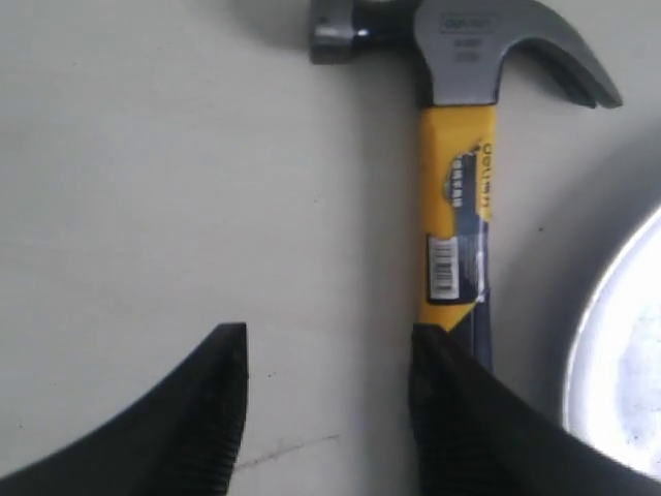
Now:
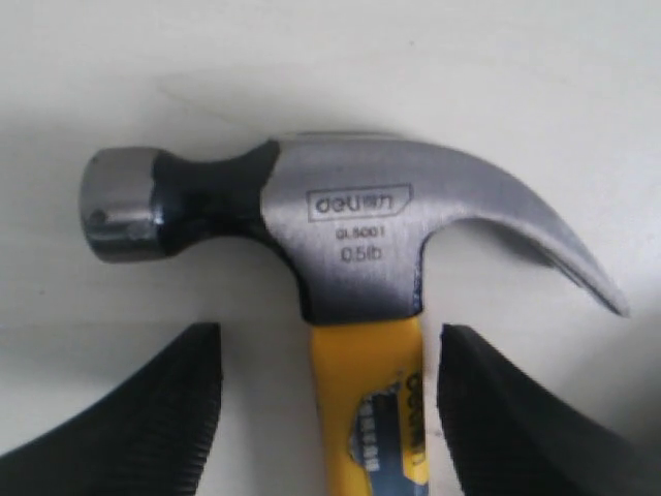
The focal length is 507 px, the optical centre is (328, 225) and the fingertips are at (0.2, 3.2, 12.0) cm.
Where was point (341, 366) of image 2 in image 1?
[444, 134]
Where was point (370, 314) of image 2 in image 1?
[467, 99]
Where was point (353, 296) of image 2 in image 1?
[459, 85]
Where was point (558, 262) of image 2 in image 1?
[578, 72]
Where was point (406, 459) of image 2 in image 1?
[478, 201]
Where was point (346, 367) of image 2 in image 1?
[448, 135]
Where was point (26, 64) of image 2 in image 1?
out of view
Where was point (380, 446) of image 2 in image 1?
[463, 191]
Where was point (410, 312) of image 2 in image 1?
[491, 100]
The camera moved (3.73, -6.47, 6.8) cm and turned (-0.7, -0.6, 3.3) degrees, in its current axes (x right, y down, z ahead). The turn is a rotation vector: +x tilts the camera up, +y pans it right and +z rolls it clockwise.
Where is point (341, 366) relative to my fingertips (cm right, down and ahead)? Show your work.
Match in image 1: (444, 134)
Lens distortion: small
With the camera's turn undone = (444, 134) rotated by (0.7, 0.6, -3.3) degrees = (444, 121)
Parallax in y = 121 - 366 = -245 px
Pixels from centre = 121 - 225 = -104 px
Depth = (focal length * move down - pixels from centre * move ahead) / parallax = (507 * (-6.47) - (-104) * 6.8) / (-245) = (-3280.29 - (-707.2)) / (-245) = -2573.09 / (-245) = 10.5 cm
Right of the camera = (x - centre x) * depth / focal length = (341 - 328) * 10.5 / 507 = 0.3 cm
Down from the camera = (y - centre y) * depth / focal length = (366 - 225) * 10.5 / 507 = 2.9 cm
From the fingertips = (right, down, depth) - fingertips = (0.3, 2.9, 10.5) - (0.2, 3.2, 12.0) = (0.1, -0.3, -1.5) cm
Would closing now pinch that exact spot? yes
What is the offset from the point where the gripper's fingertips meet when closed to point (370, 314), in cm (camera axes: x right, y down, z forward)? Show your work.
Match in image 1: (467, 99)
Lens distortion: small
With the camera's turn undone = (467, 99) rotated by (0.7, 0.6, -3.3) degrees = (465, 84)
Parallax in y = 84 - 314 = -230 px
Pixels from centre = 84 - 225 = -141 px
Depth = (focal length * move down - pixels from centre * move ahead) / parallax = (507 * (-6.47) - (-141) * 6.8) / (-230) = (-3280.29 - (-958.8)) / (-230) = -2321.49 / (-230) = 10.1 cm
Right of the camera = (x - centre x) * depth / focal length = (370 - 328) * 10.1 / 507 = 0.8 cm
Down from the camera = (y - centre y) * depth / focal length = (314 - 225) * 10.1 / 507 = 1.8 cm
From the fingertips = (right, down, depth) - fingertips = (0.8, 1.8, 10.1) - (0.2, 3.2, 12.0) = (0.6, -1.4, -1.9) cm
Would closing now pinch that exact spot? no
